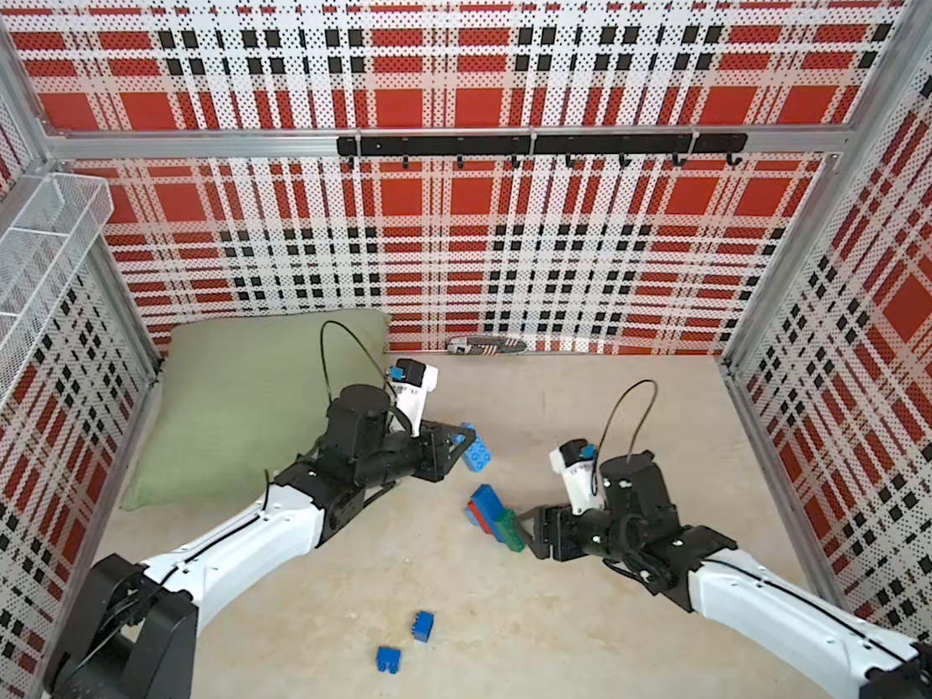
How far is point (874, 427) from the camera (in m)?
0.91
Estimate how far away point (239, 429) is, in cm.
96.6
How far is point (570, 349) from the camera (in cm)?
127.6
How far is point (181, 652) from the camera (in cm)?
45.1
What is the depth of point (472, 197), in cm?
101.9
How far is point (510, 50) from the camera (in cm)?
83.6
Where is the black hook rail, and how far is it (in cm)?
(349, 146), 89.5 cm
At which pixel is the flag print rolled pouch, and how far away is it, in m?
(463, 344), 1.232 m
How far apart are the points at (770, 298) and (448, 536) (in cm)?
73.6
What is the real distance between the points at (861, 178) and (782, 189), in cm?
10.6
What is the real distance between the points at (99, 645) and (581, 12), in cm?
89.7
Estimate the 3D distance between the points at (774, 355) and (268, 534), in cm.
103.2
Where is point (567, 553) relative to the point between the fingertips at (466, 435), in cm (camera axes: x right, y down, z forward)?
12.2, 14.4, -6.4
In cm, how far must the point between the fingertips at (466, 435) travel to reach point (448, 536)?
23.3
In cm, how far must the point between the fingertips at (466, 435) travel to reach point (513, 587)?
26.7
